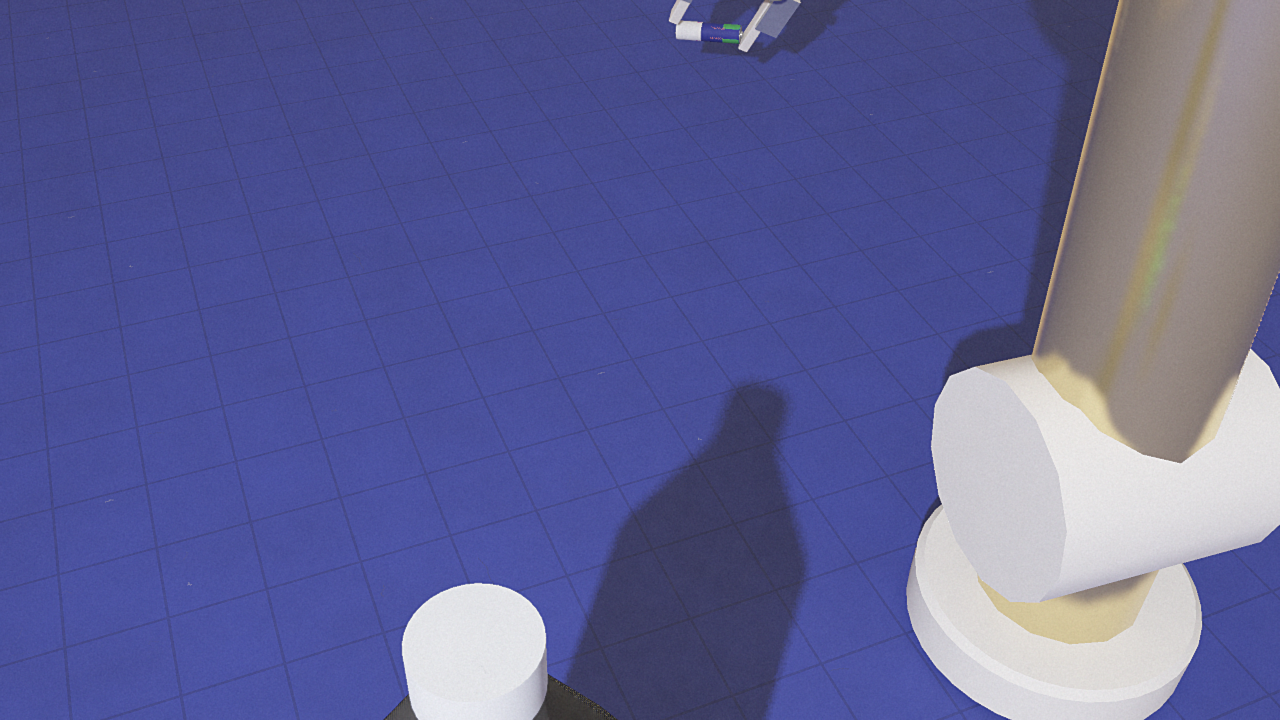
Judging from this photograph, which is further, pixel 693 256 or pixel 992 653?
pixel 693 256

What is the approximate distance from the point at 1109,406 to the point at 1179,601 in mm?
170

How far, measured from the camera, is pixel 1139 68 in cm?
43.8

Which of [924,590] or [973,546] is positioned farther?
[924,590]

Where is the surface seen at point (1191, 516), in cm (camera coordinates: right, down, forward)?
(23.6, 6.7, 52.7)

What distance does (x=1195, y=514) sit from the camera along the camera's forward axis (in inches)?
20.74

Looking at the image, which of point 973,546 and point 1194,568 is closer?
point 973,546

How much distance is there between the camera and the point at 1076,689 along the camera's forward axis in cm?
57.8

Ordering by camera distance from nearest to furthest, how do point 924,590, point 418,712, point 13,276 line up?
point 418,712 < point 924,590 < point 13,276

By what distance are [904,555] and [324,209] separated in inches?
19.62

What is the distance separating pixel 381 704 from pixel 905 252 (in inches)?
19.59

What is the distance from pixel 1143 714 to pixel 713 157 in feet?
1.782

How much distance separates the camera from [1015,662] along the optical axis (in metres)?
0.588

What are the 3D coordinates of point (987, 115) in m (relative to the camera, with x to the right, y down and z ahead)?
(0.295, -0.207, 1.045)

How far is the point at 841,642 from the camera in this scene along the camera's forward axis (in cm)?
63.7

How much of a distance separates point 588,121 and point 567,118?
18 millimetres

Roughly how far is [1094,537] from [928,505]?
0.198 m

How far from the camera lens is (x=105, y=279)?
0.846 meters

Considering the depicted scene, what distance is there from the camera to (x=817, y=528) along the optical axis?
0.694 meters

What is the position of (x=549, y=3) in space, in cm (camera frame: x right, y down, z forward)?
(-8.7, -34.2, 118.3)

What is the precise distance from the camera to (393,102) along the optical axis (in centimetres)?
103.6

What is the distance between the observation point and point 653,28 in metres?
1.149

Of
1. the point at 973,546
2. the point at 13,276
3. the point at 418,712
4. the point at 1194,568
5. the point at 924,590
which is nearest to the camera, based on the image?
the point at 418,712
